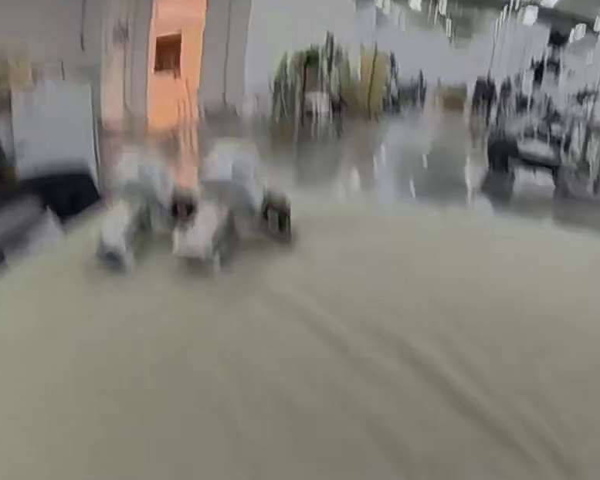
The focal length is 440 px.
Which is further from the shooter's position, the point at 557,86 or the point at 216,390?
the point at 557,86

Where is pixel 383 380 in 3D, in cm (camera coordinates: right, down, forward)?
(7.5, 13.0, 39.0)

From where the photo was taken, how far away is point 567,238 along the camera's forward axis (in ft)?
2.646

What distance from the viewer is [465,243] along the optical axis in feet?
2.442

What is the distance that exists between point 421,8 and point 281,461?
7.155 metres

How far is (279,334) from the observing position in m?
0.472

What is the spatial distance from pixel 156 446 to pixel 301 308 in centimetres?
25.0

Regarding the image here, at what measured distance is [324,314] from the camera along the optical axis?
511 millimetres

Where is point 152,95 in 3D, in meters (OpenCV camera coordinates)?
(-2.493, -2.389, 6.953)

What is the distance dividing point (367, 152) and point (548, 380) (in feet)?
14.359

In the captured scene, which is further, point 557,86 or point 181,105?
point 181,105

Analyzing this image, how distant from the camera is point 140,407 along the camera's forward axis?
0.371m

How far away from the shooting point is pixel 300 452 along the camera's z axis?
31.0cm

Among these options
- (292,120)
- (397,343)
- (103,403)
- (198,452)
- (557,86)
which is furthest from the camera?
(292,120)

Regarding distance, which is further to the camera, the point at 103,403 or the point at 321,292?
the point at 321,292

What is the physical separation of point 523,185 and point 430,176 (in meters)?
0.821

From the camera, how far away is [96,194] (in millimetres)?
1514

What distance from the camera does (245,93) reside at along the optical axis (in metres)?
6.802

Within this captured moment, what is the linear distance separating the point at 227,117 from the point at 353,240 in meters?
6.611

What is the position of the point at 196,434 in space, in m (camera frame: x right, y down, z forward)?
(-0.093, 0.148, 0.336)

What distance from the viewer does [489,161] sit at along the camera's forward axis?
409.8 centimetres

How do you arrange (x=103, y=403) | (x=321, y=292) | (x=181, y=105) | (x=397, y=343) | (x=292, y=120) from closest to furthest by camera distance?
(x=103, y=403), (x=397, y=343), (x=321, y=292), (x=292, y=120), (x=181, y=105)

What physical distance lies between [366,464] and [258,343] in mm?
197
